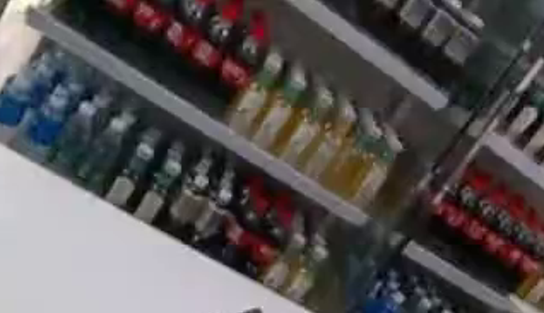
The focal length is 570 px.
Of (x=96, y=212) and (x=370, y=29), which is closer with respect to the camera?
(x=96, y=212)

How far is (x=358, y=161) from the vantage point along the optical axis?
139.8cm

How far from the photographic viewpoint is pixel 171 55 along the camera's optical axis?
4.367ft

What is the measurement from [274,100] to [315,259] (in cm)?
42.4

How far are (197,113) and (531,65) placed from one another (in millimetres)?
752

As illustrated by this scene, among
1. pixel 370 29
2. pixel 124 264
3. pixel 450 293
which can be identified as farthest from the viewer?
pixel 450 293

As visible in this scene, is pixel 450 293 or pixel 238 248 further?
pixel 450 293

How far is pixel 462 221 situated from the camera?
4.795 feet

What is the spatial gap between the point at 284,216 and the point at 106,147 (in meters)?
0.452

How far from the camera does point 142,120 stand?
1491 mm

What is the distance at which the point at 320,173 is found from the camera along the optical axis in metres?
1.402

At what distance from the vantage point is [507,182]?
5.684 ft

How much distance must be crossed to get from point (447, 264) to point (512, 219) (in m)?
0.229

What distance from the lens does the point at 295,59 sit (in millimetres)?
1618

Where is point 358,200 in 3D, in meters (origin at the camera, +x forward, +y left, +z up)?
(1.420, -0.222, -0.114)

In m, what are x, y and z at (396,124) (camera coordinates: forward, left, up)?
(1.669, -0.374, 0.097)

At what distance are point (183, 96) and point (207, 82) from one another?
0.222 feet

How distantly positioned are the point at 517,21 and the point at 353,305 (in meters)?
0.798

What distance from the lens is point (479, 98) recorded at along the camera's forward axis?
1.248m

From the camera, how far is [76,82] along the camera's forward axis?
4.827ft

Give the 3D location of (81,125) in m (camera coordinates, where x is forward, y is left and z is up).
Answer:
(1.316, 0.415, 0.066)

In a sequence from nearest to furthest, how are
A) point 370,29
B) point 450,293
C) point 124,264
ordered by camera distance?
1. point 124,264
2. point 370,29
3. point 450,293
